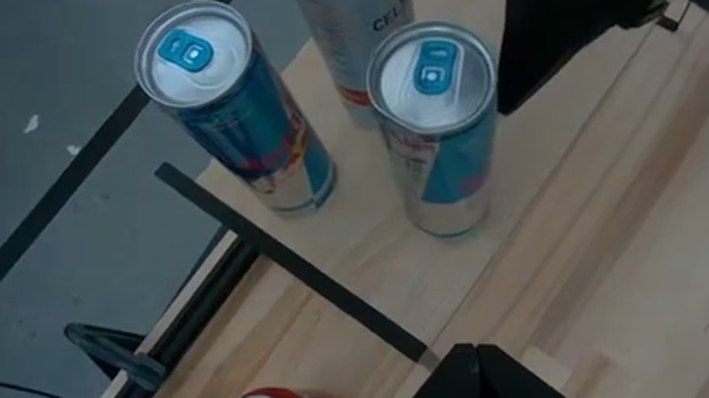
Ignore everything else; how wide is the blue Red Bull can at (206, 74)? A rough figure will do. 5 cm, roughly.
